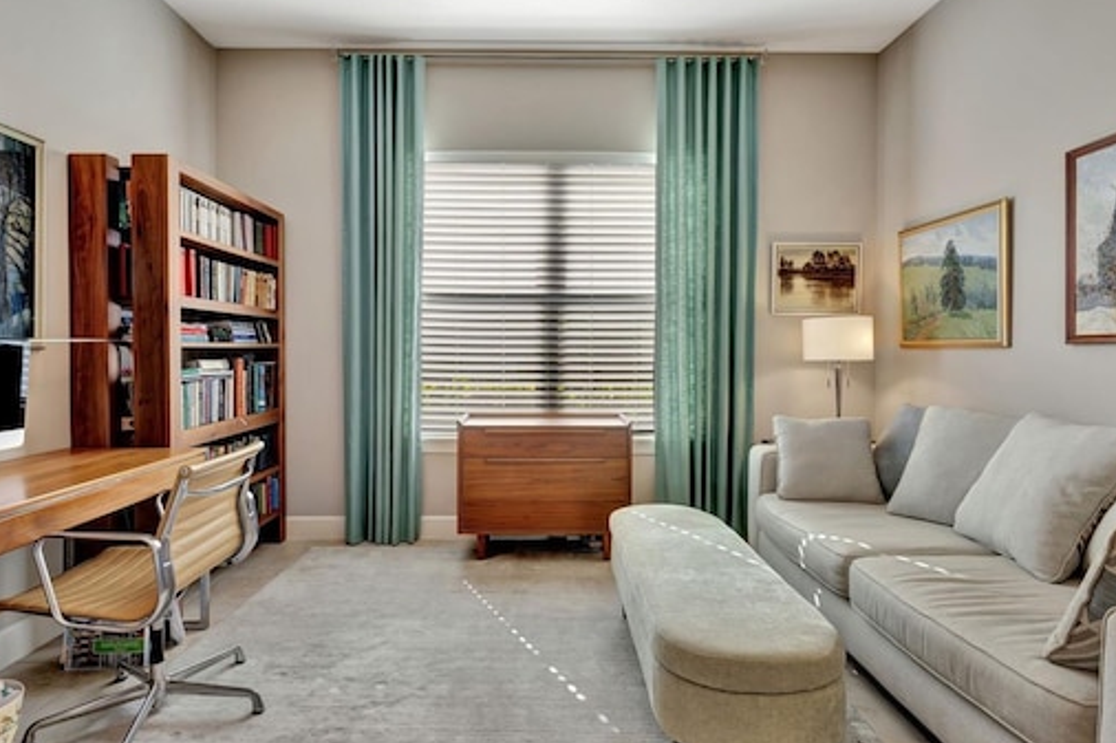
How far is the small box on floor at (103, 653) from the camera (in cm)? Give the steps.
Edges: (62, 649), (145, 652)
Real size ≈ 30.6 cm
Size in pixels = √((145 − 62)² + (652 − 649)²) = 83 px
Focal length ≈ 650 px
Distance = focal length × real size ÷ size in pixels = 650 × 30.6 ÷ 83 = 239.6 cm
